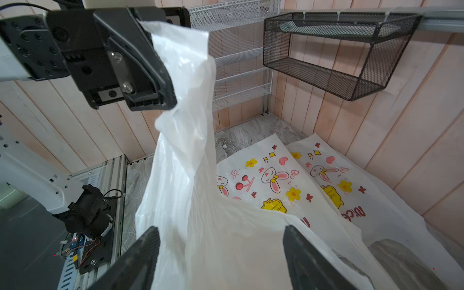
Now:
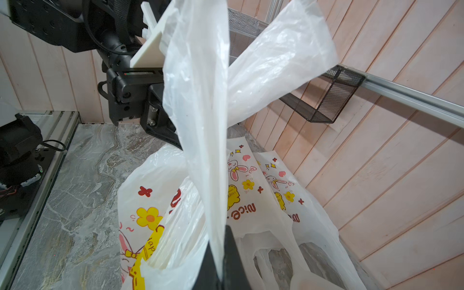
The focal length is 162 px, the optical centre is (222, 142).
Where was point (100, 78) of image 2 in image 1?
[131, 122]
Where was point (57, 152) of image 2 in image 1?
[118, 199]
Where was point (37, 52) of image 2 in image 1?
[81, 120]
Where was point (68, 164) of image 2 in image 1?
[128, 207]
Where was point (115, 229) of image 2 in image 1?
hidden
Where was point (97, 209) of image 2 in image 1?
hidden
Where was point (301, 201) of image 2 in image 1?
[362, 189]
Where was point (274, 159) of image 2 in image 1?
[317, 145]
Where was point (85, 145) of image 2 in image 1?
[137, 184]
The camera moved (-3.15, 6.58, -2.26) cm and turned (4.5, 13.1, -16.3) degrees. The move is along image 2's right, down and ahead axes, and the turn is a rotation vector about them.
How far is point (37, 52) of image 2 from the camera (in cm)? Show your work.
Same point in image 1: (81, 120)
Lens distortion: small, but non-square pixels can throw off triangulation
Depth by eye ≈ 49.5 cm
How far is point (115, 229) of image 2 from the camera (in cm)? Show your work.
Same point in image 1: hidden, so can't triangulate
Depth by eye ≈ 35.5 cm
